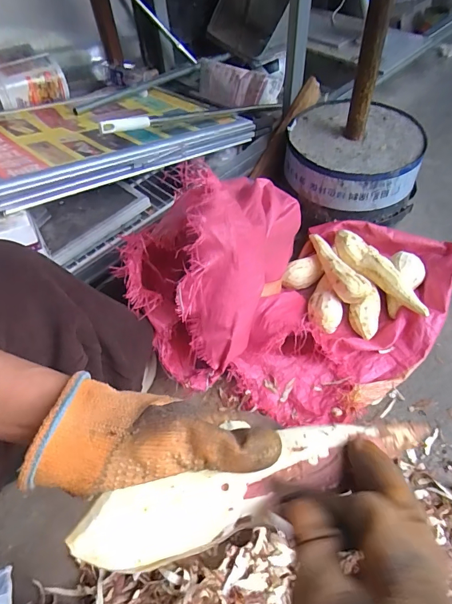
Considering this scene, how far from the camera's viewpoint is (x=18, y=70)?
975 millimetres

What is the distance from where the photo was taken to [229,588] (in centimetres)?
54.6

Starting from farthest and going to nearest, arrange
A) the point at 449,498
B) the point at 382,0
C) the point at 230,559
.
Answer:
the point at 382,0 → the point at 449,498 → the point at 230,559

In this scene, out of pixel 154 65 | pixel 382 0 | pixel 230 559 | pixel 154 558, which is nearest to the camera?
pixel 154 558

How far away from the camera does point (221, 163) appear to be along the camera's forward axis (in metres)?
1.01

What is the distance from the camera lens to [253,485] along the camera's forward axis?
0.850 feet

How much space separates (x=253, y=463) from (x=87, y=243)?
2.321 ft

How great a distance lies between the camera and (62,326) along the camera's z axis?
388 millimetres

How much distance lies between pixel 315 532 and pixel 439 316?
728mm

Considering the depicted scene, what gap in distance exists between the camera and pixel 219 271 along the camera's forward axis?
1.907ft

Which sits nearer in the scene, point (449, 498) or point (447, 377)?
point (449, 498)

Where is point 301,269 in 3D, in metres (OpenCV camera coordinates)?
(0.176, -0.076, 0.908)

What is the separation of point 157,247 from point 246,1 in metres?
1.22

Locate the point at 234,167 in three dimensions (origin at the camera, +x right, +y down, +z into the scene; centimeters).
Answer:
(2.3, -35.4, 102.3)

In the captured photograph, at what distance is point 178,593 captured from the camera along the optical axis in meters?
0.55

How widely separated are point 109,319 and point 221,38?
1307mm

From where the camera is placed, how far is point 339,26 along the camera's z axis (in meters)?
1.42

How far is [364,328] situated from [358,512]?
0.66 m

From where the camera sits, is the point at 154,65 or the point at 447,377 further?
the point at 154,65

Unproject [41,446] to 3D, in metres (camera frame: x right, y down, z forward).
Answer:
(-0.115, 0.090, 0.242)

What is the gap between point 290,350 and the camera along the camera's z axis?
80.4cm

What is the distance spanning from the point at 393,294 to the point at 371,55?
504mm

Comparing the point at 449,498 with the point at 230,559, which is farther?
the point at 449,498
